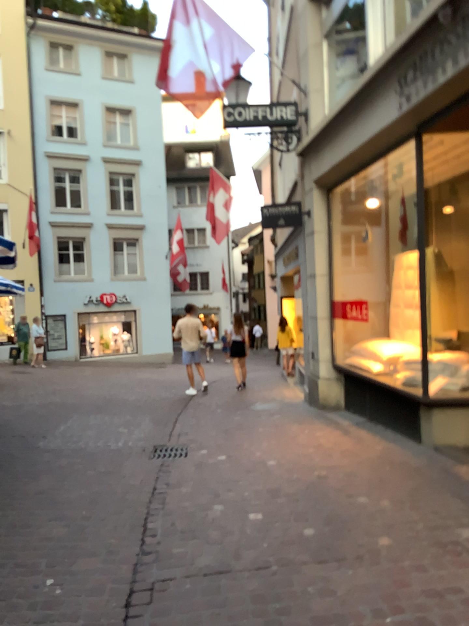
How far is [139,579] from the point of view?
8.71ft

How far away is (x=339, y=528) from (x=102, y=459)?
2407 millimetres

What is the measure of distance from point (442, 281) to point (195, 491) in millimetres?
2800

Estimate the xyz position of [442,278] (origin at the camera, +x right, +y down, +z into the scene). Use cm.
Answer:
(187, -25, 461)

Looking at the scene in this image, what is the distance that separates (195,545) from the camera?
2988 millimetres

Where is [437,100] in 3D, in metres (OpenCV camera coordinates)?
(1.54, -1.55, 3.88)

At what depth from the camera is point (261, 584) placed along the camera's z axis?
2523 millimetres

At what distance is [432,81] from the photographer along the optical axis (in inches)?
151

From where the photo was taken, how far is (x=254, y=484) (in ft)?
12.8

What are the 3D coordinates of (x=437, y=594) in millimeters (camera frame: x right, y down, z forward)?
(929, 1312, 2342)

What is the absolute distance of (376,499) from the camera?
3471 mm

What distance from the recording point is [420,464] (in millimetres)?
4062

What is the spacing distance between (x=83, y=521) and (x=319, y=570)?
163cm

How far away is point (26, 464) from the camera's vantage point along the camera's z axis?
4.50m

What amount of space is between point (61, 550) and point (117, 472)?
52.9 inches

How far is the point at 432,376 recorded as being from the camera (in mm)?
4605
